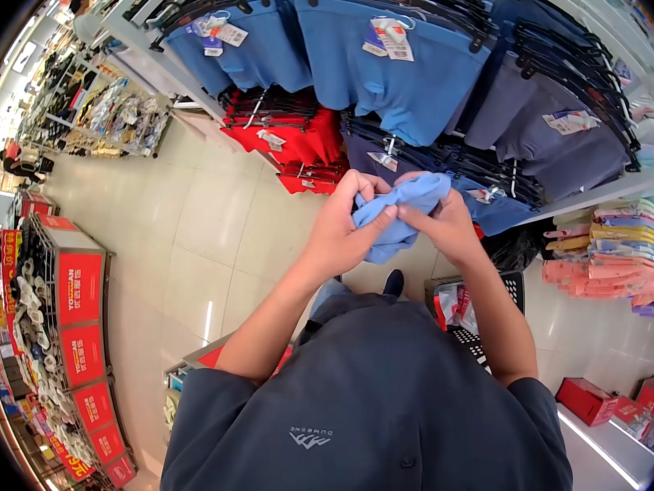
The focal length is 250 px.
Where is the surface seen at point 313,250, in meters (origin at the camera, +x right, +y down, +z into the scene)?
(-0.015, 0.005, 0.284)

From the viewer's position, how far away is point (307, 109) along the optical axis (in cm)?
62.0

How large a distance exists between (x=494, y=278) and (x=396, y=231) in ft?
0.487

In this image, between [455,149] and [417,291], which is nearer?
[455,149]

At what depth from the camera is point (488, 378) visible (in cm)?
24.7

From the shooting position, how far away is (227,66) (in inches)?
17.33

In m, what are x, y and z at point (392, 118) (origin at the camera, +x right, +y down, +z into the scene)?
(0.143, -0.282, 0.494)

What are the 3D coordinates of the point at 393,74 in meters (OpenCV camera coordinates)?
(0.120, -0.317, 0.375)

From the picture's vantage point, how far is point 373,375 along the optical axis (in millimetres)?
246

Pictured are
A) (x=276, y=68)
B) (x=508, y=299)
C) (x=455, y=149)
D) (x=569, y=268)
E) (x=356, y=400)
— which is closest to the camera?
(x=356, y=400)

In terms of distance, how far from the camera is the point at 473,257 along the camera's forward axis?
272 millimetres

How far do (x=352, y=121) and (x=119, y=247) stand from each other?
2353 mm

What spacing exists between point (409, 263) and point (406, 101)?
41.17 inches

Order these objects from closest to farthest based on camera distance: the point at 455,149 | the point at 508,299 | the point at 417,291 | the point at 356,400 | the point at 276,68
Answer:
1. the point at 356,400
2. the point at 508,299
3. the point at 276,68
4. the point at 455,149
5. the point at 417,291

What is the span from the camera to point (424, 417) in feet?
0.591

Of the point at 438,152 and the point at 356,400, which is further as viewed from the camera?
the point at 438,152

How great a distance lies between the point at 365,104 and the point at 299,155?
13.59 inches

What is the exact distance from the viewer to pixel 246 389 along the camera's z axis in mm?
291

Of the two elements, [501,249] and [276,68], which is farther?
[501,249]

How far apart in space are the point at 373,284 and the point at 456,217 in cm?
113.1

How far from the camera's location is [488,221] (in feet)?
2.504

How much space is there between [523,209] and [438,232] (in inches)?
20.32

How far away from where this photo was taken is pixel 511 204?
0.566m
